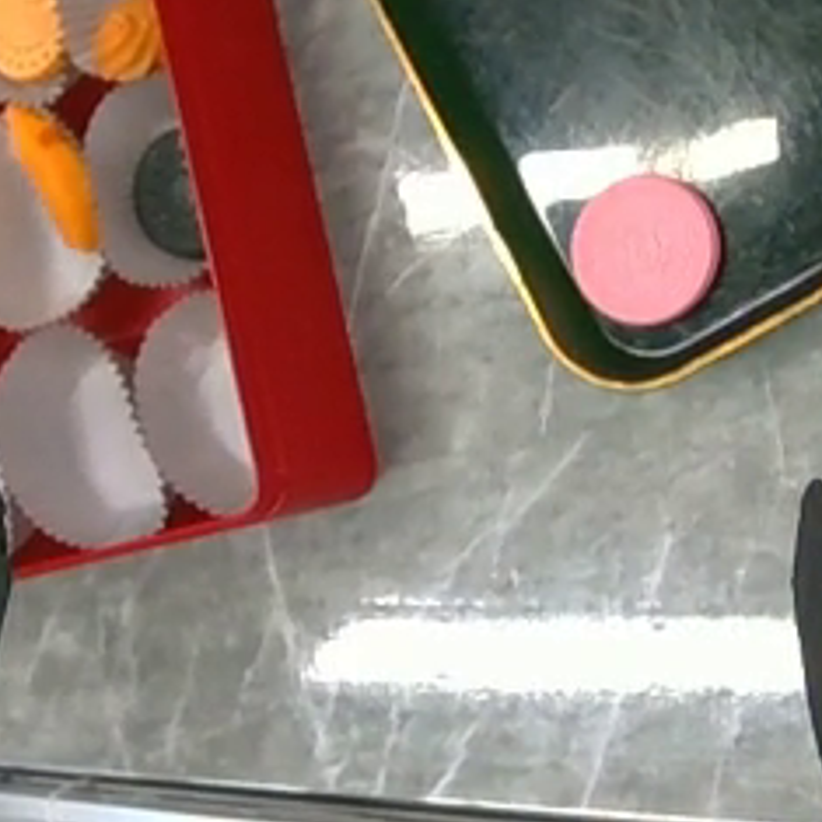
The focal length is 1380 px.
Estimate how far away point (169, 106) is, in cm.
47.7
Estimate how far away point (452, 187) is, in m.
0.447
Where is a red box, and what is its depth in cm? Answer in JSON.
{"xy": [239, 124], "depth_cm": 44.0}
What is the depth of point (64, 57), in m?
0.498
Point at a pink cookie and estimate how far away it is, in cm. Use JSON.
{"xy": [648, 239], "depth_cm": 40.4}
